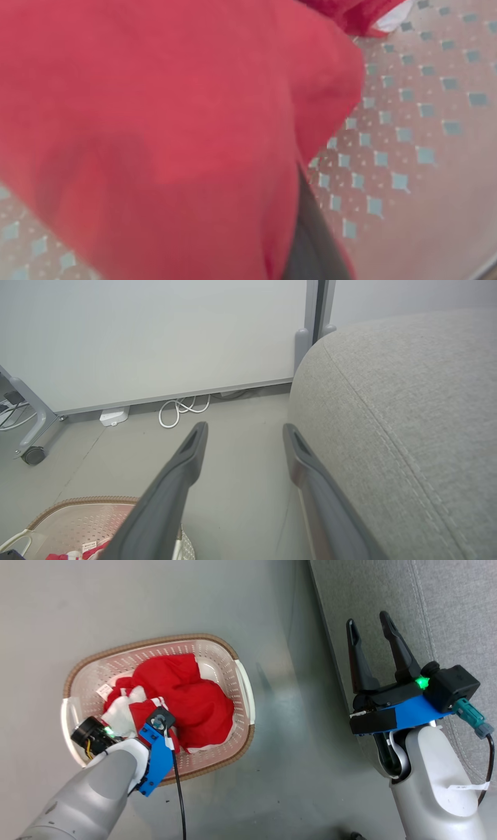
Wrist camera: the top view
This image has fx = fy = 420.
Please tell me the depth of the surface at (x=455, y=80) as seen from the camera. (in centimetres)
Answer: About 12.0 centimetres.
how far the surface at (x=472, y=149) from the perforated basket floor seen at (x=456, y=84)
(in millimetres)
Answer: My estimate is 22 millimetres.
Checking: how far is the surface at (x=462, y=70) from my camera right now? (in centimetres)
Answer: Around 11.9 centimetres.
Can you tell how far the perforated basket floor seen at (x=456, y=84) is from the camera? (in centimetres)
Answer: Roughly 11.9 centimetres.
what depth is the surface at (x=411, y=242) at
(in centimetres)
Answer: Its depth is about 11.1 centimetres.
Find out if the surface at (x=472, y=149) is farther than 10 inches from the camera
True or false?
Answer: false
